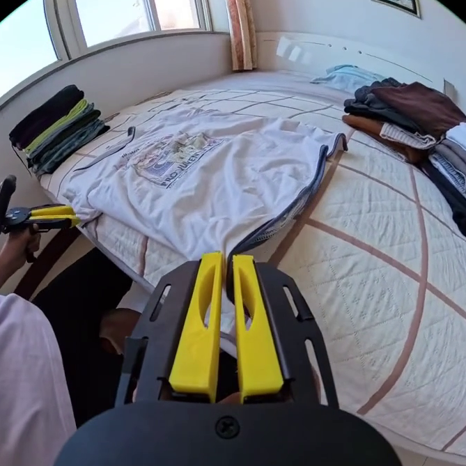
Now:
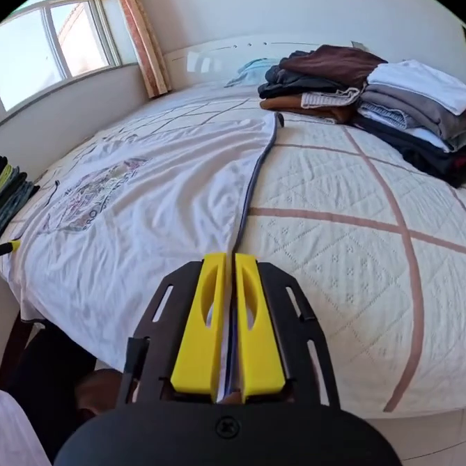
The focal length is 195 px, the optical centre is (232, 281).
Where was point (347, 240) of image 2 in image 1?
[377, 273]
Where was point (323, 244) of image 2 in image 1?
[358, 268]
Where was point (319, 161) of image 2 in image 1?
[379, 197]
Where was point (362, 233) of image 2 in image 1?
[390, 271]
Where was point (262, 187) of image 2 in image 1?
[326, 205]
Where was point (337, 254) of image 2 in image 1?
[365, 280]
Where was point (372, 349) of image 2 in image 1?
[365, 357]
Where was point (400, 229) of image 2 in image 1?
[420, 279]
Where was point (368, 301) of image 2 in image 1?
[375, 322]
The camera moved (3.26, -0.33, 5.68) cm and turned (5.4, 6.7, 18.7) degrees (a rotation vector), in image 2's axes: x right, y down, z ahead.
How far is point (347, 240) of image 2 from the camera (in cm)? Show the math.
Match in image 1: (377, 273)
Lens distortion: too large to triangulate
Depth by eye ≈ 17.6 cm
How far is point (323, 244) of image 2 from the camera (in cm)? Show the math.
Match in image 1: (358, 268)
Lens distortion: too large to triangulate
Depth by eye ≈ 17.9 cm
